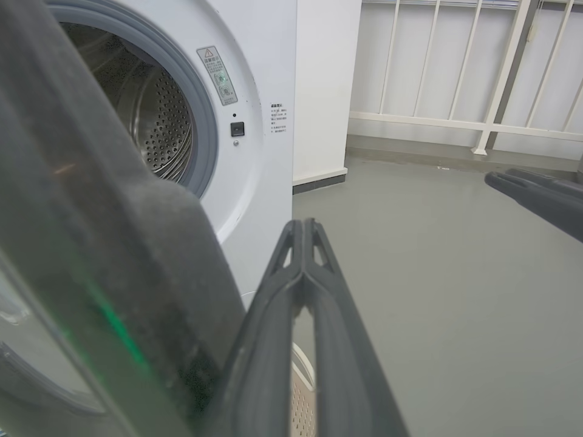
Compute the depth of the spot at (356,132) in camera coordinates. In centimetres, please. 191.0
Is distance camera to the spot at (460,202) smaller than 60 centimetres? no
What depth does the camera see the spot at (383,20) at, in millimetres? 1521
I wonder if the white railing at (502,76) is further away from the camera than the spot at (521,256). yes
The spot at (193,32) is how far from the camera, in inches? 15.2
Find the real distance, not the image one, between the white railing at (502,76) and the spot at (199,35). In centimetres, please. 164.7
